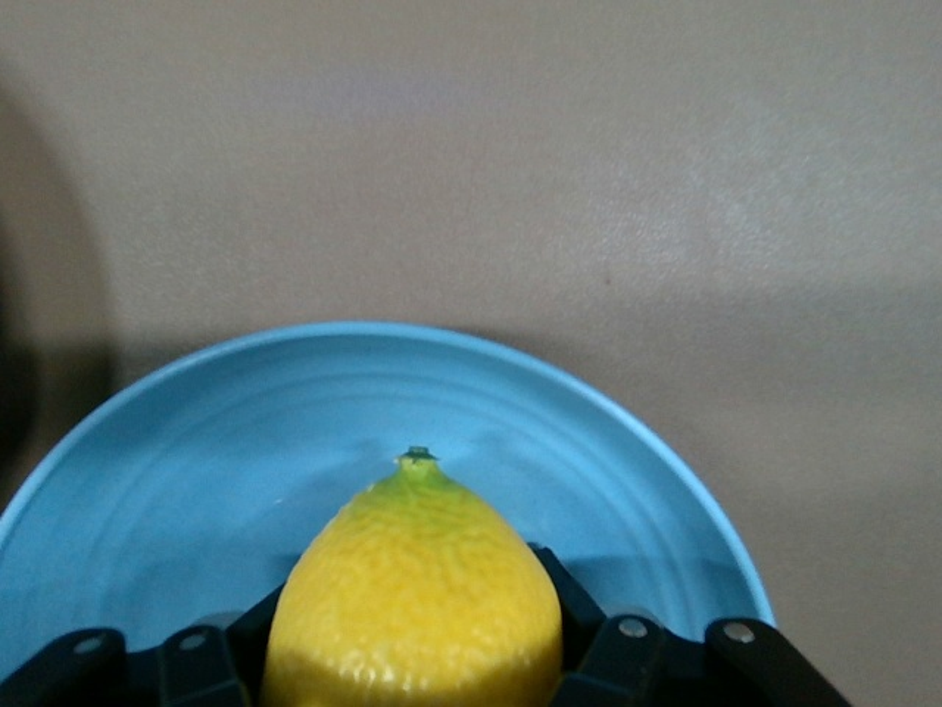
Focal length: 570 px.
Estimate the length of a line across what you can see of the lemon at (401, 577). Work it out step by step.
Physical size ≈ 5.1 cm
Edges: (289, 577), (548, 577)
Size in pixels = 548 - 289 = 259 px
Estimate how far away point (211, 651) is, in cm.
10.0
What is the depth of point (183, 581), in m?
0.153
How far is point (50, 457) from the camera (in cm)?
12.6
